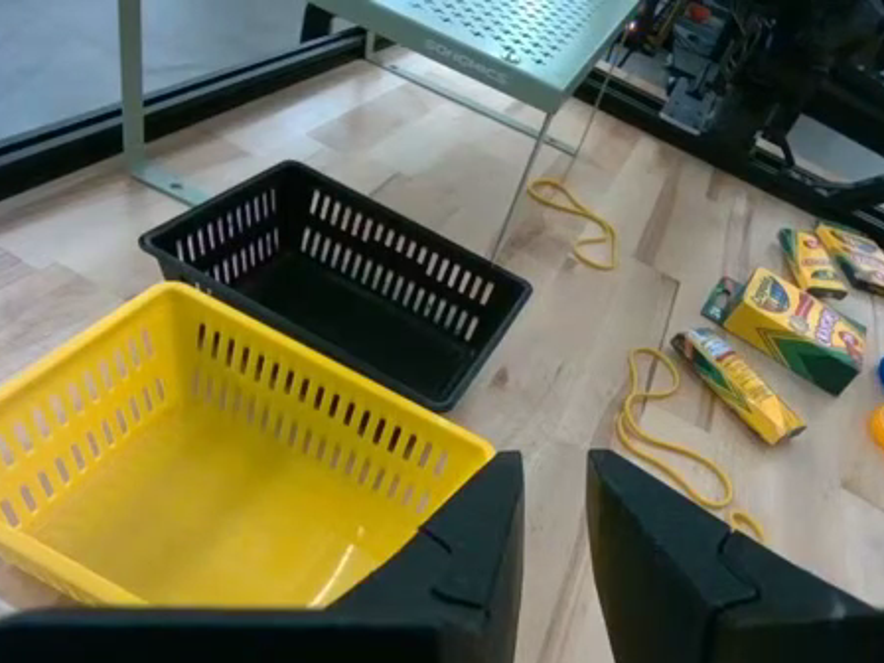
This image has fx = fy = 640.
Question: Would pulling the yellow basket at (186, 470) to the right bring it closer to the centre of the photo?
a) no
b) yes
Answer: b

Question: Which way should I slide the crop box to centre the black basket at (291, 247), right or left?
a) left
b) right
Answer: a

